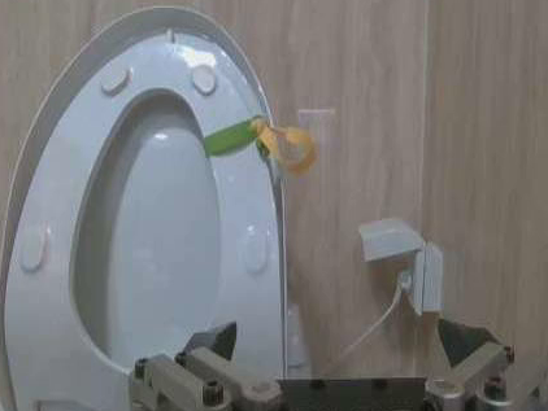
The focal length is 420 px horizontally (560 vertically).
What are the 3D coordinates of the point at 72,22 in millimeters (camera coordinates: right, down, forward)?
(-432, -297, 962)

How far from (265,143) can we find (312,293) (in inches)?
18.18

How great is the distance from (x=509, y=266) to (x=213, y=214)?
17.44 inches

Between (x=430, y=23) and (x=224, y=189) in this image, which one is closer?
(x=224, y=189)

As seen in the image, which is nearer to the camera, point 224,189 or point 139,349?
point 224,189

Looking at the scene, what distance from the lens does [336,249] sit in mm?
990

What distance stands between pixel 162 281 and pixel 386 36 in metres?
0.626

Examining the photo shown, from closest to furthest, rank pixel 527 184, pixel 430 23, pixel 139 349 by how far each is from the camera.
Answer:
pixel 527 184
pixel 139 349
pixel 430 23

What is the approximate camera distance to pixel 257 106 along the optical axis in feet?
2.111

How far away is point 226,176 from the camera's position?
0.625m

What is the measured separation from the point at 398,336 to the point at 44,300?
0.723m

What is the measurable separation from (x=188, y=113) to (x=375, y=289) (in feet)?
1.791

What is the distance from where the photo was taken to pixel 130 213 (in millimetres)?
685

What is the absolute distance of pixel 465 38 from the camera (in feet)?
2.359

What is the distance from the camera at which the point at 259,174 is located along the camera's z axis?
0.621 meters

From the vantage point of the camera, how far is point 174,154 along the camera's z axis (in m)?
0.688

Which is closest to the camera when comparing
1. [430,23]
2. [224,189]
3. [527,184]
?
[527,184]

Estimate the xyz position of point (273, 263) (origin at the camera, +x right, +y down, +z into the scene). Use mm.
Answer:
(1, 61, 592)

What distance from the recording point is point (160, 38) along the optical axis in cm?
69.2

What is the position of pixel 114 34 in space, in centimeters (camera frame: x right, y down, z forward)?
(-24.6, -20.1, 68.9)

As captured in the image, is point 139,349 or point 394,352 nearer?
point 139,349

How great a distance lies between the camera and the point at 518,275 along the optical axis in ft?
1.739

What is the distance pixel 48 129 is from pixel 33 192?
2.91 inches
